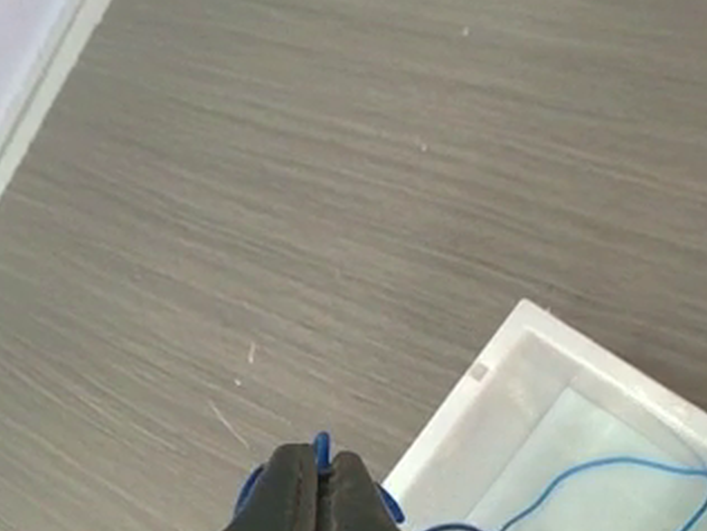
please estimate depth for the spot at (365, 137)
552 millimeters.

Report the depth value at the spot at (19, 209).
644 millimeters.

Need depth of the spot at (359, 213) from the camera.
534 millimeters.

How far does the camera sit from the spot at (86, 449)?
548 millimeters.

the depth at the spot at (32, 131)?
669 millimeters.

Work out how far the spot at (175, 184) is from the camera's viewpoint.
596 millimeters.

